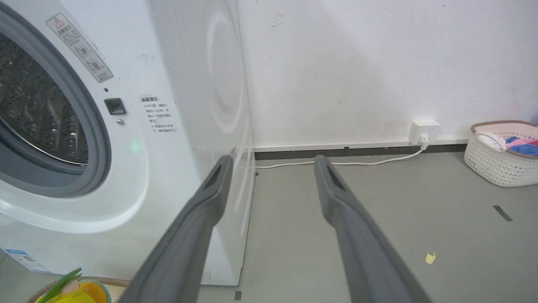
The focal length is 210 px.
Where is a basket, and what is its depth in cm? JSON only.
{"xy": [497, 169], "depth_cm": 68.4}
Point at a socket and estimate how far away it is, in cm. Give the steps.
Position in the image: (423, 126)
Endpoints: (410, 132), (439, 132)
Apparent size = 439 − 410 = 29 px
Actual size ≈ 11.1 cm
Depth = focal length × actual size / apparent size = 210 × 11.1 / 29 = 80.4 cm
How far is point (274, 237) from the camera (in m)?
0.628
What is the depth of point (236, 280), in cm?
49.0
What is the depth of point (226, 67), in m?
0.466
